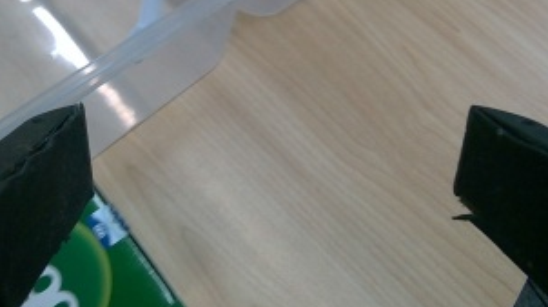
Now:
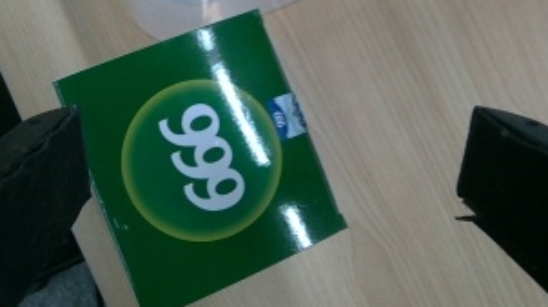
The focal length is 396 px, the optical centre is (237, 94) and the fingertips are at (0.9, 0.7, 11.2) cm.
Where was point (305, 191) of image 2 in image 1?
[137, 291]
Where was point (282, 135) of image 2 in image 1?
[105, 244]
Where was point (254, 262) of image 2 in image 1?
out of view
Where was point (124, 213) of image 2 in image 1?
out of view
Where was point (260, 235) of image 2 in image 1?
out of view
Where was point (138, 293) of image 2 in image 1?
out of view
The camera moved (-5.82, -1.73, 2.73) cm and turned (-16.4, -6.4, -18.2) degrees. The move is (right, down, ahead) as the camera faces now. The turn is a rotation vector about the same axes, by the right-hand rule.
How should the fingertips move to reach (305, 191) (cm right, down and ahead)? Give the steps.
Match in image 1: (137, 291)
Lens distortion: small
With the camera's turn undone = (137, 291) rotated by (16.4, 6.4, 18.2) degrees = (155, 134)
Parallax in x = 155 − 305 = -150 px
Pixels from centre = 155 − 237 = -82 px
Depth = (focal length × move right − pixels from centre × move ahead) ÷ parallax = (396 × (-5.82) − (-82) × 2.73) ÷ (-150) = (-2304.72 − (-223.86)) ÷ (-150) = -2080.86 ÷ (-150) = 13.9 cm
Right of the camera = (x − centre x) × depth ÷ focal length = (305 − 237) × 13.9 ÷ 396 = 2.4 cm
Down from the camera = (y − centre y) × depth ÷ focal length = (191 − 94) × 13.9 ÷ 396 = 3.4 cm
From the fingertips = (right, down, depth) − fingertips = (2.4, 3.4, 13.9) − (0.9, 0.7, 11.2) = (1.5, 2.7, 2.7) cm
Would the fingertips close on that exact spot? no
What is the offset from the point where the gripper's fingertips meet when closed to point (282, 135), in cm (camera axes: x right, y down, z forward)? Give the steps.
Match in image 1: (105, 244)
Lens distortion: small
With the camera's turn undone = (105, 244) rotated by (16.4, 6.4, 18.2) degrees = (138, 86)
Parallax in x = 138 − 282 = -144 px
Pixels from centre = 138 − 237 = -99 px
Depth = (focal length × move right − pixels from centre × move ahead) ÷ parallax = (396 × (-5.82) − (-99) × 2.73) ÷ (-144) = (-2304.72 − (-270.27)) ÷ (-144) = -2034.45 ÷ (-144) = 14.1 cm
Right of the camera = (x − centre x) × depth ÷ focal length = (282 − 237) × 14.1 ÷ 396 = 1.6 cm
Down from the camera = (y − centre y) × depth ÷ focal length = (135 − 94) × 14.1 ÷ 396 = 1.5 cm
From the fingertips = (right, down, depth) − fingertips = (1.6, 1.5, 14.1) − (0.9, 0.7, 11.2) = (0.7, 0.8, 2.9) cm
Would the fingertips close on that exact spot? no
